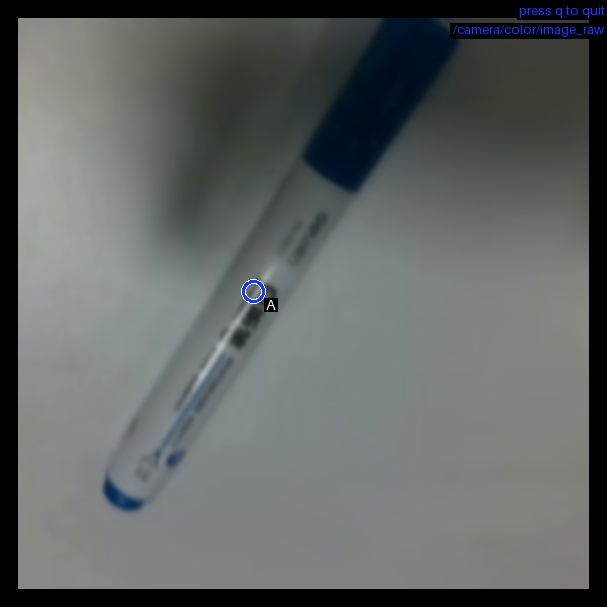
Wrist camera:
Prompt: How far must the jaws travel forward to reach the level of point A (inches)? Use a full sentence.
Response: The axial distance from the jaws to point A is 2.1 inches.

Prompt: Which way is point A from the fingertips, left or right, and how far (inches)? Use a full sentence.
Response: In the left-right direction, point A is displaced from the claw by 0.3 inches left.

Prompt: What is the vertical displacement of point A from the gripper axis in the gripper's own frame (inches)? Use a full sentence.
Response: In the gripper's frame, point A sits relative to its pointing line, up or down, at 0.5 inches up.

